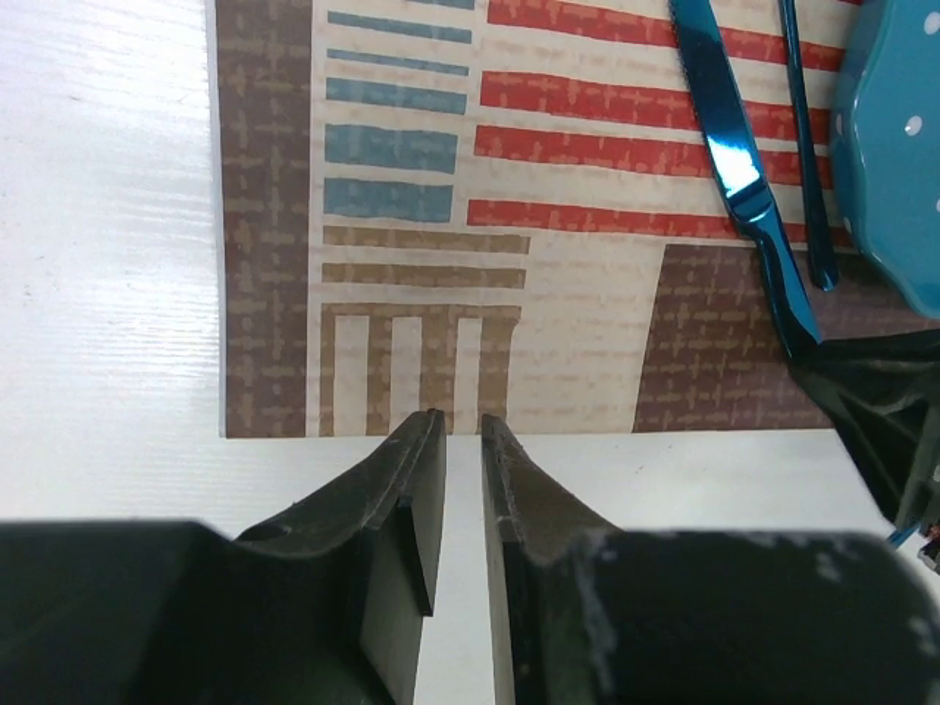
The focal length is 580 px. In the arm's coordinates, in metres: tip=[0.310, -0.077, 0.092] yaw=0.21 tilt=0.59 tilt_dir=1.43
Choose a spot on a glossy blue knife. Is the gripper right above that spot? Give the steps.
Glossy blue knife: pixel (749, 201)
Spot straight below the gripper: (420, 331)
Offset right in the image: about 0.135 m
Offset up in the image: about 0.049 m
Image right, in the arm's axes = (cos(yaw), sin(yaw)) = (cos(0.21), sin(0.21)) = (0.978, 0.208)
Image up, in the arm's axes = (-sin(yaw), cos(yaw)) = (-0.208, 0.978)
Move = offset right * image right + offset up * image up = 0.135 * (0.978, 0.208) + 0.049 * (-0.208, 0.978) = (0.122, 0.076) m
Target = tip + move = (0.310, -0.077) + (0.122, 0.076) = (0.432, -0.001) m
Length of the move = sqrt(0.122^2 + 0.076^2) = 0.144 m
Lined up (within 0.02 m)? 0.144 >= 0.02, so no
